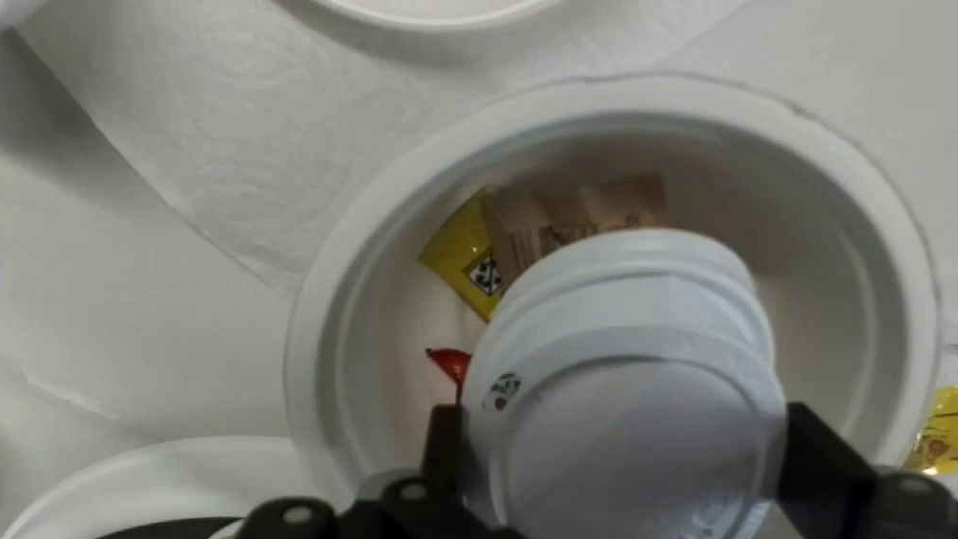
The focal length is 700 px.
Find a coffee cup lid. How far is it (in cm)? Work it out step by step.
Position in the image: (637, 458)
Opposite edges: (466, 423), (785, 403)
Apparent size = √((785 - 466)² + (423 - 403)²) = 320 px
True size ≈ 6.7 cm
Distance from the camera = focal length × true size / apparent size = 700 × 6.7 / 320 = 14.7 cm
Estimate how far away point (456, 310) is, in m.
0.21
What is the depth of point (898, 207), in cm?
14.4
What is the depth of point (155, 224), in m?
0.20
